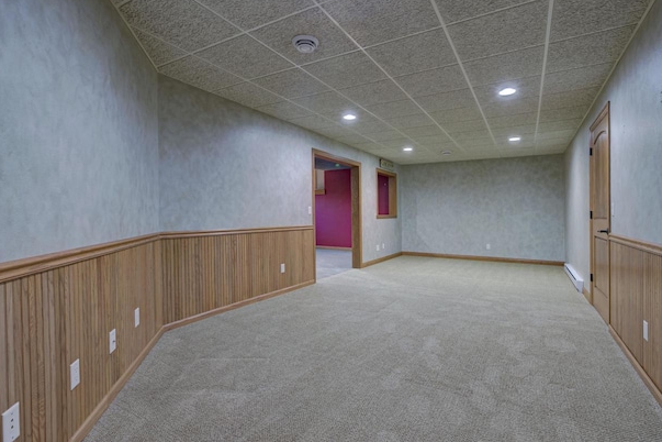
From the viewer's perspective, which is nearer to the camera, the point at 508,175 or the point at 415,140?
the point at 415,140

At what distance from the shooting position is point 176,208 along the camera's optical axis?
11.0 feet

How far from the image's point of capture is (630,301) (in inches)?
99.4

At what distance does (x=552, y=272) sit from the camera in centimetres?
642

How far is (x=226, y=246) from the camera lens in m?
3.88

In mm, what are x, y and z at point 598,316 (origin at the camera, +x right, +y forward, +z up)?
(2746, 3553, -972)

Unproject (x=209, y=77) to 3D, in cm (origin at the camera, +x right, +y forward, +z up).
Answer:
(-113, 321, 133)

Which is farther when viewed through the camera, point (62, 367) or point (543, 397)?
point (543, 397)

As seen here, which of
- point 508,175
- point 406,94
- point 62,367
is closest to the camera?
point 62,367

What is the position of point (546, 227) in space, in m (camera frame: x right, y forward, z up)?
(4.57, 7.36, -0.13)

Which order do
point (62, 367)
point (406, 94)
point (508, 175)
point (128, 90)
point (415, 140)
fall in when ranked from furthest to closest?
point (508, 175) > point (415, 140) > point (406, 94) > point (128, 90) > point (62, 367)

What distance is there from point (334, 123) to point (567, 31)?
294cm

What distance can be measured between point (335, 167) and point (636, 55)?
26.9ft

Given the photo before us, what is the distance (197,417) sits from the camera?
1.84 meters

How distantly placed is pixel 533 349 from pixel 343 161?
4.33m

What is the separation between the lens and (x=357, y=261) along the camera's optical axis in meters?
6.86

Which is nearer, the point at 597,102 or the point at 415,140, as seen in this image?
the point at 597,102

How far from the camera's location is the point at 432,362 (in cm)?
249

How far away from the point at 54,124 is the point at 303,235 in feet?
12.4

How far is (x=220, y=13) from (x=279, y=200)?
272 cm

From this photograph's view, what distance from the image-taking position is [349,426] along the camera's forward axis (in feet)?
5.77

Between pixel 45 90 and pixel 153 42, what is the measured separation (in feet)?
4.27

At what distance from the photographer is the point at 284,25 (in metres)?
2.32
